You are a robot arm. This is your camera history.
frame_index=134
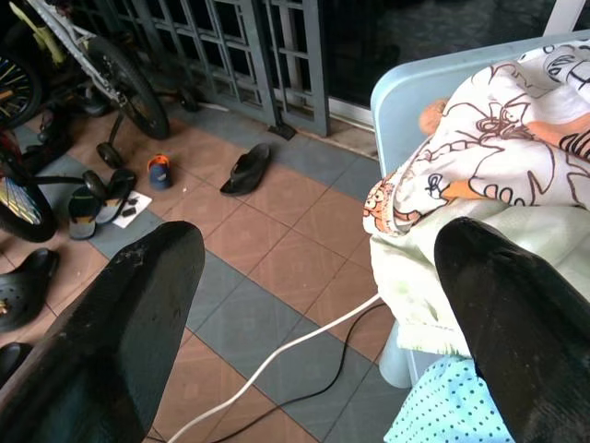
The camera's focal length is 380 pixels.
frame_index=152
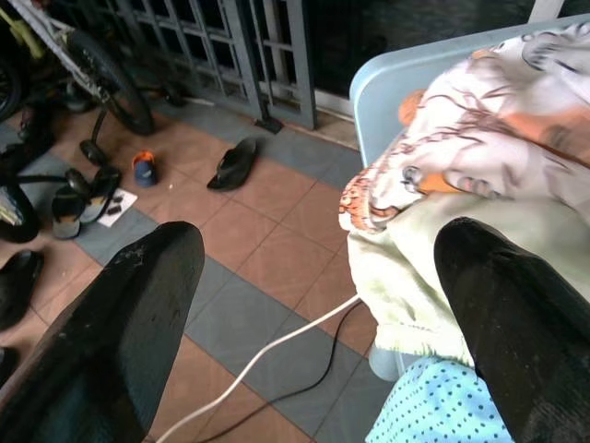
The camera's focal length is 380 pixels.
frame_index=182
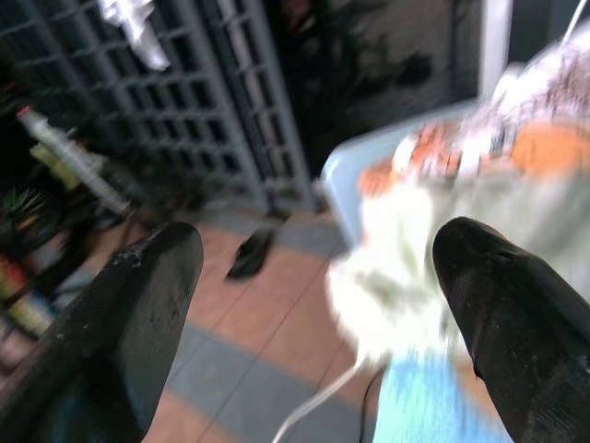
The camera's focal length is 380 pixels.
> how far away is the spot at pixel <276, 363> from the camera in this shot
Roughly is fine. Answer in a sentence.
The camera is separated from the spot at pixel <276, 363> by 98 cm.
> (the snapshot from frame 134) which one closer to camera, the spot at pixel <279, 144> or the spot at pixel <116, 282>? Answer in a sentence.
In the depth comparison of the spot at pixel <279, 144> and the spot at pixel <116, 282>, the closer one is the spot at pixel <116, 282>.
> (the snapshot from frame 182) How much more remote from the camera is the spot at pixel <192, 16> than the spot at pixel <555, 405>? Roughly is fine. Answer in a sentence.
The difference in camera distance, the spot at pixel <192, 16> minus the spot at pixel <555, 405>, is 98 cm.
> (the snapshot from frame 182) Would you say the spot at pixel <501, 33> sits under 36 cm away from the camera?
no
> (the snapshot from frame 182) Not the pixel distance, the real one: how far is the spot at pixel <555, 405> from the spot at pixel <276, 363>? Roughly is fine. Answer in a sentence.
The distance separating the spot at pixel <555, 405> and the spot at pixel <276, 363> is roughly 99 cm.
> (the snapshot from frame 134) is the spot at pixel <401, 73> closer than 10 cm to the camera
no
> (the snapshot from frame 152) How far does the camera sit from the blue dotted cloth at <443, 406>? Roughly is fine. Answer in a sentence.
The blue dotted cloth at <443, 406> lies at roughly 21 cm from the camera.
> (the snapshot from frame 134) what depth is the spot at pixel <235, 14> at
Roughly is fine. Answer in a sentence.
From where the picture was taken, the spot at pixel <235, 14> is about 114 cm away.
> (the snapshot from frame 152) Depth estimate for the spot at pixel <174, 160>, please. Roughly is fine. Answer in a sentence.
Judging by eye, the spot at pixel <174, 160> is 126 cm from the camera.
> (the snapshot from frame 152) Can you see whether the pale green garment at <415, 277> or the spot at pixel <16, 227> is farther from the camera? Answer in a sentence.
Of the pale green garment at <415, 277> and the spot at pixel <16, 227>, the one with the larger depth is the spot at pixel <16, 227>.
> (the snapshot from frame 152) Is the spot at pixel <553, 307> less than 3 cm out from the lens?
no
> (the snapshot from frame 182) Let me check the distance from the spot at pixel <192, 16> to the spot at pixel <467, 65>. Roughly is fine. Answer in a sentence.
The estimated distance from the spot at pixel <467, 65> to the spot at pixel <192, 16> is 75 cm.
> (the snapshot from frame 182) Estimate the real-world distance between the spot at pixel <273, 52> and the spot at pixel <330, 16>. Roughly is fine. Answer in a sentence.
The spot at pixel <273, 52> and the spot at pixel <330, 16> sit about 18 cm from each other.
